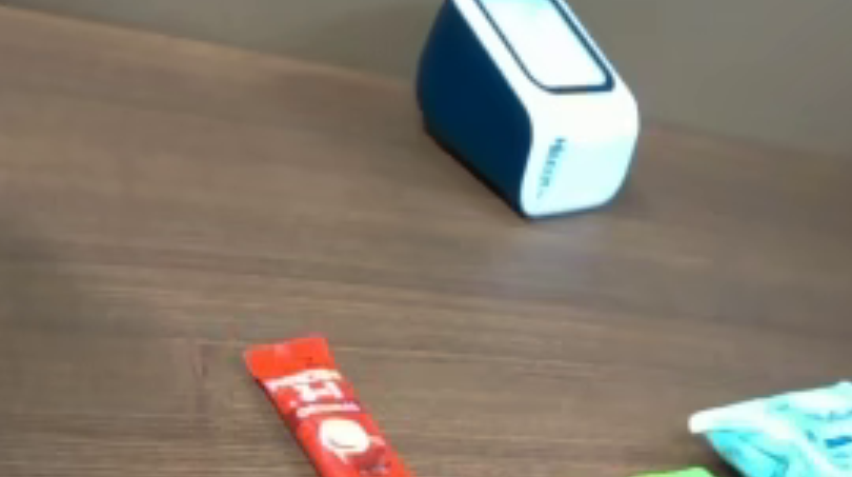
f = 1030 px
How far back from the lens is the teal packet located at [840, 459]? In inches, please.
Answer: 15.5
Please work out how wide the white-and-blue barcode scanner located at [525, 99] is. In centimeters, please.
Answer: 13.7
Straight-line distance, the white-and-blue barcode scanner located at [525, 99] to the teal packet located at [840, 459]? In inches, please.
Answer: 9.0
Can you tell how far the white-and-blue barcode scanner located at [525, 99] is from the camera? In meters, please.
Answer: 0.519
